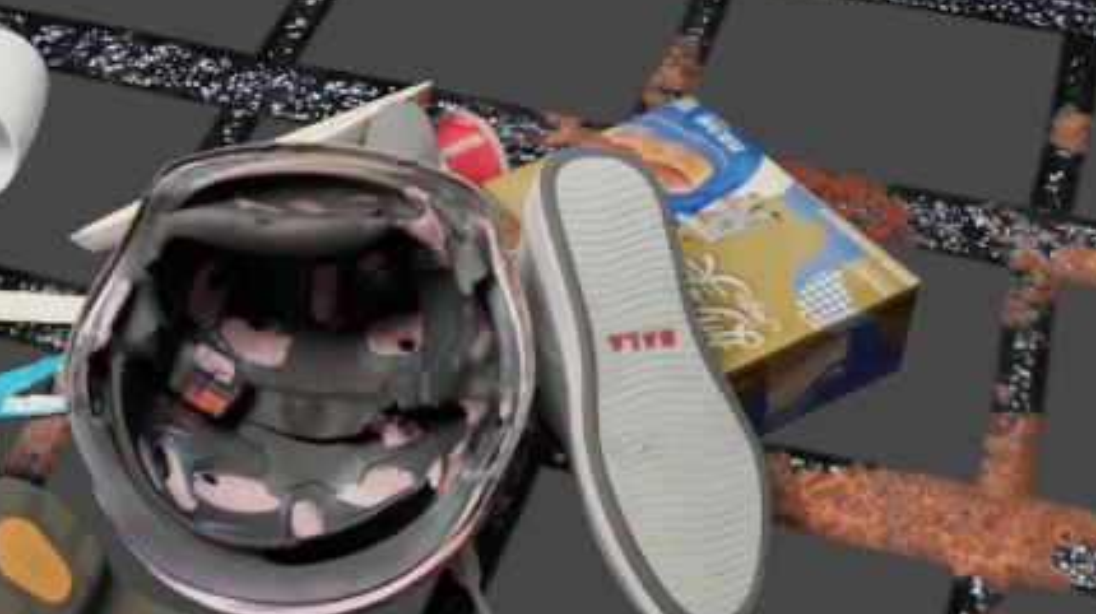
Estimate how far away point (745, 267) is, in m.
1.288
